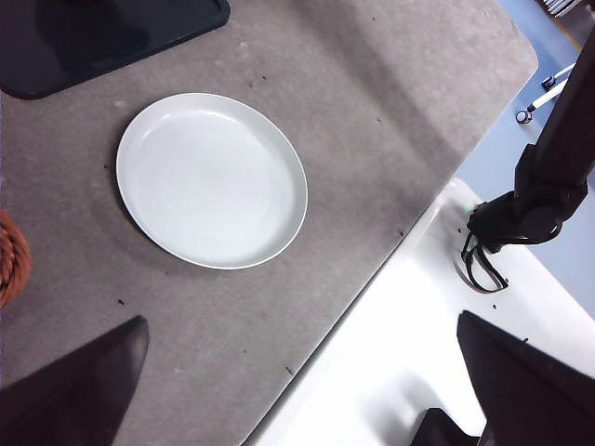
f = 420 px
The camera depth at the plate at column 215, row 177 is 16.7 inches.
To line up with the plate, the gripper must shift left.
